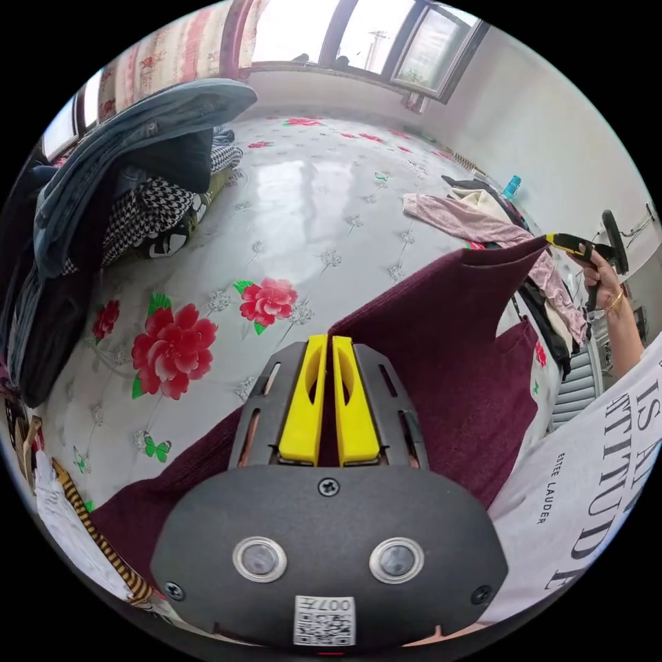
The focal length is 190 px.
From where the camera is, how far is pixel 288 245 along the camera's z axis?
0.31 m

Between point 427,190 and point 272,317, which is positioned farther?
point 427,190

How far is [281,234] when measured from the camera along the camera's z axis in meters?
0.32

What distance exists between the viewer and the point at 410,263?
35.0cm

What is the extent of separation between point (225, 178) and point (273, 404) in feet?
1.77

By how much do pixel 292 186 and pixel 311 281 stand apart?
29.9 centimetres

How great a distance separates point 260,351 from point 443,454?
294mm

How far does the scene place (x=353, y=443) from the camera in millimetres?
64

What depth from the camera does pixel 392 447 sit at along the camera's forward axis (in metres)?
0.06

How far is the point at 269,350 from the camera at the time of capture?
246 mm

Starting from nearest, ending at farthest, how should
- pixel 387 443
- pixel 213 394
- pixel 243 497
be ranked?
pixel 243 497
pixel 387 443
pixel 213 394

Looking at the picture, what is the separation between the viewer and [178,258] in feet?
0.88

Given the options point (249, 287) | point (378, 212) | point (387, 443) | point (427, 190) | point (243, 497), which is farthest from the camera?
point (427, 190)

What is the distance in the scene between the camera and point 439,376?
0.908 feet

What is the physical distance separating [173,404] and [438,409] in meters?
0.37

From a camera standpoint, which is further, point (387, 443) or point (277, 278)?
point (277, 278)

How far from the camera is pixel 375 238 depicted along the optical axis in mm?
356

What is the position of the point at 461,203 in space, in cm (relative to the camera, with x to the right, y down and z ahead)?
(42.3, -44.3, 47.3)

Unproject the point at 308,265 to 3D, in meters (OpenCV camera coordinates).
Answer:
(-0.043, -0.117, 0.304)

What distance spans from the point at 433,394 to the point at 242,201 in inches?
20.85

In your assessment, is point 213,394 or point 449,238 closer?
point 213,394

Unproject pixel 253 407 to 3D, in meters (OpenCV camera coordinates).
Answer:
(-0.034, 0.029, 0.074)

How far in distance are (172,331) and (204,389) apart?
0.341 feet
